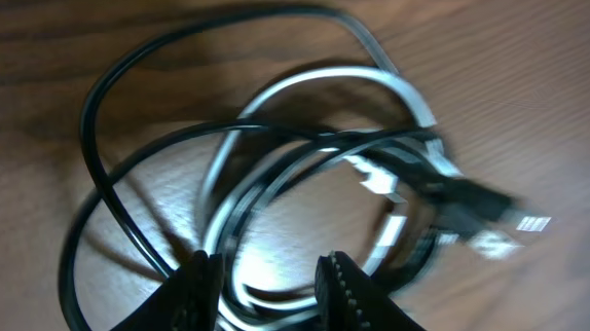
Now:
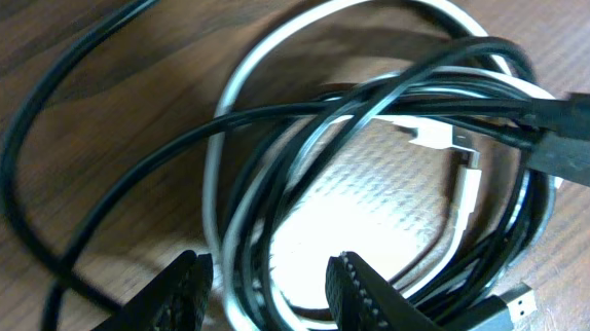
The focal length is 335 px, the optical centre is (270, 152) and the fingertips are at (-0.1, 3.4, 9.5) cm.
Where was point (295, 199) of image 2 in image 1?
[272, 199]
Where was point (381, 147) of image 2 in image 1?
[340, 180]
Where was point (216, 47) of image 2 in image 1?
[256, 69]
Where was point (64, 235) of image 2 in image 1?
[108, 163]
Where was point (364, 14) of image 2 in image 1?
[360, 84]
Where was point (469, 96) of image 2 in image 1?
[406, 162]
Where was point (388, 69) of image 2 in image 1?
[364, 126]
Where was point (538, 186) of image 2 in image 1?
[432, 240]
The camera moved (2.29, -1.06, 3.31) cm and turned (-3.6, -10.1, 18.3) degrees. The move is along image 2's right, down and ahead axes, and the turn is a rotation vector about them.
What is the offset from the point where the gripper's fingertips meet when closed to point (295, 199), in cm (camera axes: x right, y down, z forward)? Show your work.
In image 1: (272, 199)
Lens distortion: small
With the camera's turn undone = (272, 199) rotated by (3.6, 10.1, -18.3) degrees = (342, 166)
Disparity in x = 342 - 295 = 47 px
Pixels from centre = 342 - 270 = 72 px
Depth = (focal length · move right - pixels from centre · move ahead) / disparity = (335 · 2.29 - 72 · 3.31) / 47 = (767.15 - 238.32) / 47 = 528.83 / 47 = 11.3 cm
Right of the camera = (x - centre x) · depth / focal length = (295 - 270) · 11.3 / 335 = 0.8 cm
Down from the camera = (y - centre y) · depth / focal length = (199 - 152) · 11.3 / 335 = 1.6 cm
Offset = (right, down, depth) - fingertips = (0.8, 1.6, 11.3) - (-0.1, 3.4, 9.5) = (0.9, -1.8, 1.8) cm
Between the fingers? no
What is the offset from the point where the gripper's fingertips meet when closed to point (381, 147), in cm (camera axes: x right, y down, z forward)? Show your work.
In image 1: (340, 180)
Lens distortion: small
With the camera's turn undone = (340, 180) rotated by (3.6, 10.1, -18.3) degrees = (406, 126)
Disparity in x = 406 - 381 = 25 px
Pixels from centre = 406 - 270 = 136 px
Depth = (focal length · move right - pixels from centre · move ahead) / disparity = (335 · 2.29 - 136 · 3.31) / 25 = (767.15 - 450.16) / 25 = 316.99 / 25 = 12.7 cm
Right of the camera = (x - centre x) · depth / focal length = (381 - 270) · 12.7 / 335 = 4.2 cm
Down from the camera = (y - centre y) · depth / focal length = (147 - 152) · 12.7 / 335 = -0.2 cm
Offset = (right, down, depth) - fingertips = (4.2, -0.2, 12.7) - (-0.1, 3.4, 9.5) = (4.3, -3.6, 3.2) cm
Between the fingers? no
